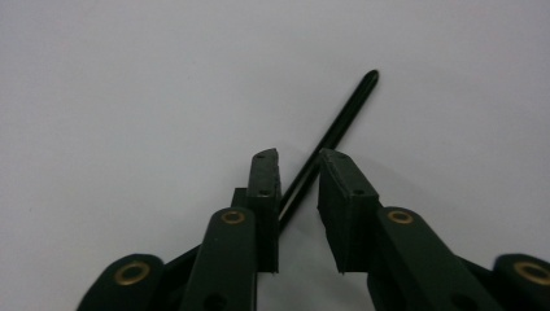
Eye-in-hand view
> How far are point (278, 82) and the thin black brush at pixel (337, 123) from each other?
36 millimetres.
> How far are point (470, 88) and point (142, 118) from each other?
158 millimetres.
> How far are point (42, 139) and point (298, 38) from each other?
131 millimetres.
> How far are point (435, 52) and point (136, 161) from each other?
156 millimetres.
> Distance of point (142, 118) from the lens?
129 millimetres.
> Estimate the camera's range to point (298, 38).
149 millimetres.
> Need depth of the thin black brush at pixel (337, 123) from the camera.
127 millimetres.
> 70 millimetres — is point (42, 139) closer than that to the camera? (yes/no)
No.
